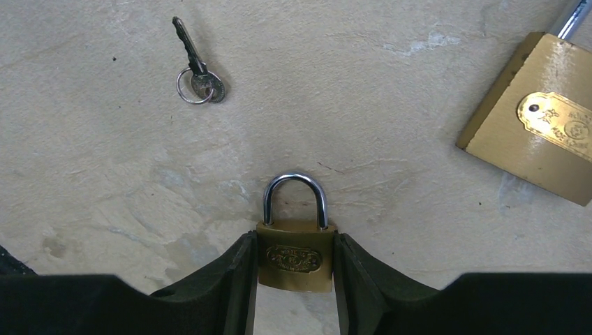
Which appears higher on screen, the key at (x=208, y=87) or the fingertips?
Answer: The key at (x=208, y=87)
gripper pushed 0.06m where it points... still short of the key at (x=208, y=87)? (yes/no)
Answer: No
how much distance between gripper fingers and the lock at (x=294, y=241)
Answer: 0.009m
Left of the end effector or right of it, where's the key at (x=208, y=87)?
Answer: Left
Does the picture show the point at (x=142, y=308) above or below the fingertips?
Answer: Below
